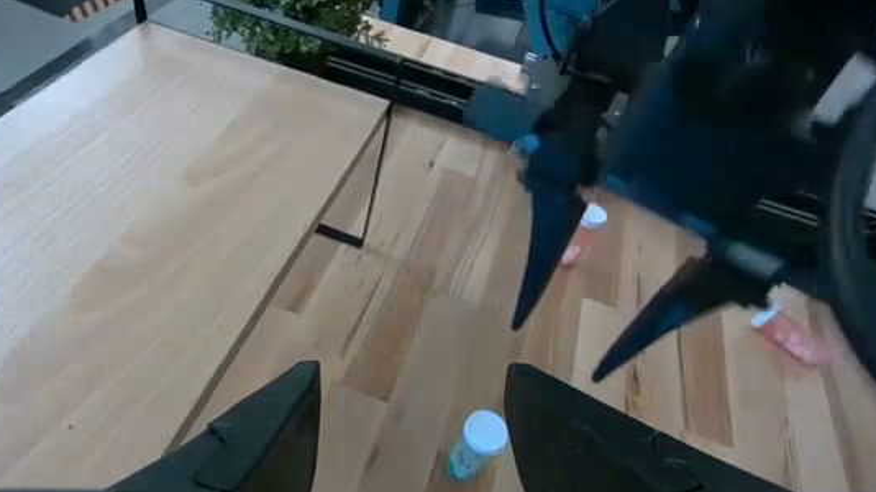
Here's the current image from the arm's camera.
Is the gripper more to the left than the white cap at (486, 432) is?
Yes
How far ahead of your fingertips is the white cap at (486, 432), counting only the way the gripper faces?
7in
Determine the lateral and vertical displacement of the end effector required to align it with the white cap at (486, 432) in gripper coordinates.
Right 2in / down 5in
